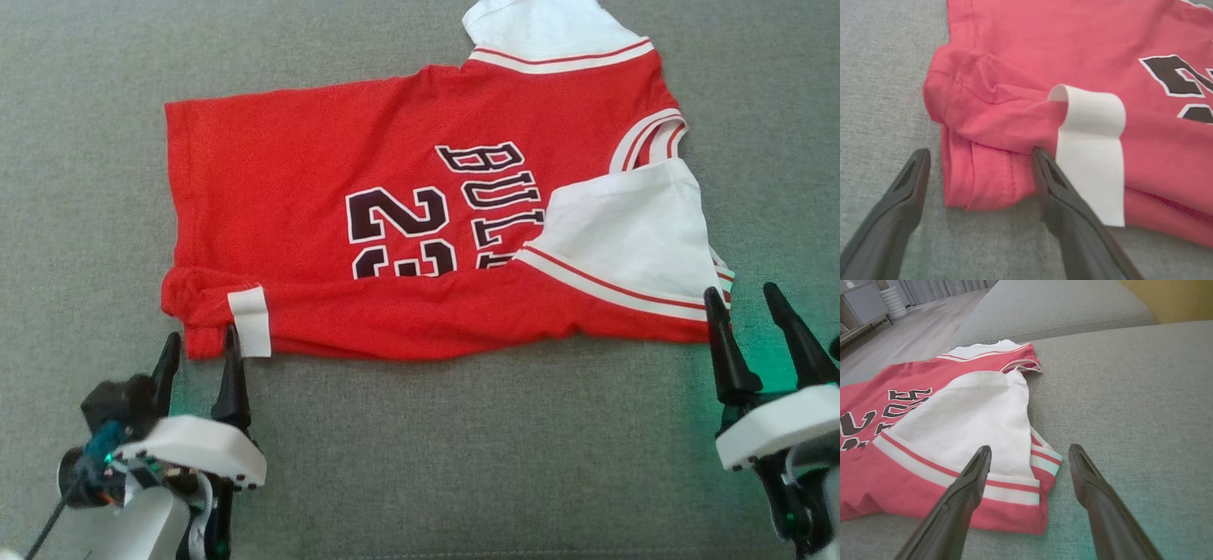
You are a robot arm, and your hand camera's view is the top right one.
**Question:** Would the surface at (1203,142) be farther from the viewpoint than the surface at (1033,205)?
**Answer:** Yes.

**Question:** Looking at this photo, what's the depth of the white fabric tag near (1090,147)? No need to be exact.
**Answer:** About 11 centimetres from the camera.

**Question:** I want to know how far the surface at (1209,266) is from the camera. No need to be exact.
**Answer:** 12 centimetres or so.

